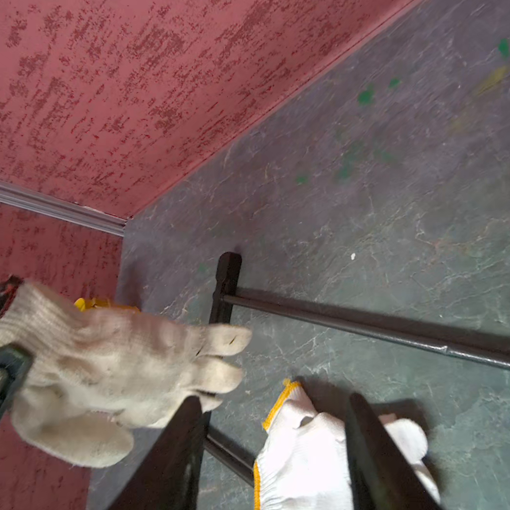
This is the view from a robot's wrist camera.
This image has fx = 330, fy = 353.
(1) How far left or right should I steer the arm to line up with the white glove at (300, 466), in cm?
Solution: Should be 2.7 cm right.
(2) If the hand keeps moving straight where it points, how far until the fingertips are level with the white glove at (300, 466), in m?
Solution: 0.124 m from the fingertips.
